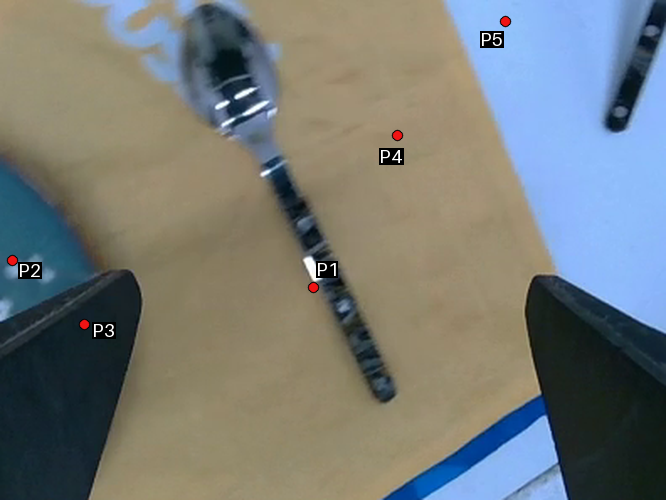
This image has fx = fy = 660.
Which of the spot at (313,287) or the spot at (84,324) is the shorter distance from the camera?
the spot at (84,324)

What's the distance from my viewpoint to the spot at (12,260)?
28.3 centimeters

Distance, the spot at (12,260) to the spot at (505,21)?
27.1 centimeters

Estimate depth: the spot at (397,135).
33.5 centimeters

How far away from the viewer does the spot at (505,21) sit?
34.7 centimeters

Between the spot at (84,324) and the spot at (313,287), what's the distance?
21.0 centimeters

